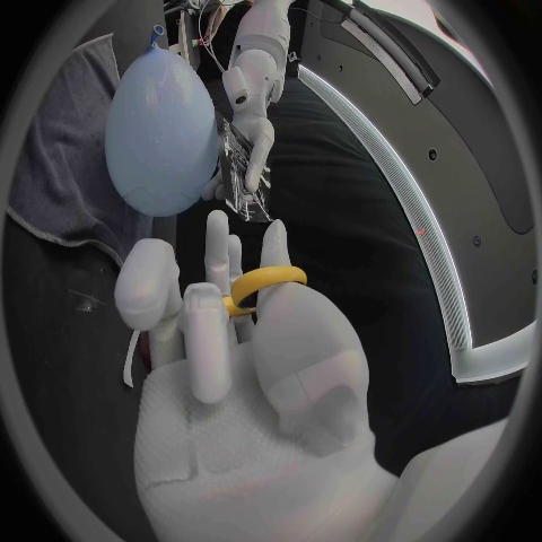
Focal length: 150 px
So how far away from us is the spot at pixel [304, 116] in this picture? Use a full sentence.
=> The estimated depth of the spot at pixel [304, 116] from the camera is 1314 millimeters.
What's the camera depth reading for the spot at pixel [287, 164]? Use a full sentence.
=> The spot at pixel [287, 164] is at a depth of 1022 millimeters.
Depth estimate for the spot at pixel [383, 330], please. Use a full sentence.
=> The spot at pixel [383, 330] sits 700 millimeters from the camera.
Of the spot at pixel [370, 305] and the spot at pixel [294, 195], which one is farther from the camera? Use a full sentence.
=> Of the spot at pixel [294, 195] and the spot at pixel [370, 305], the more remote from the camera is the spot at pixel [294, 195].
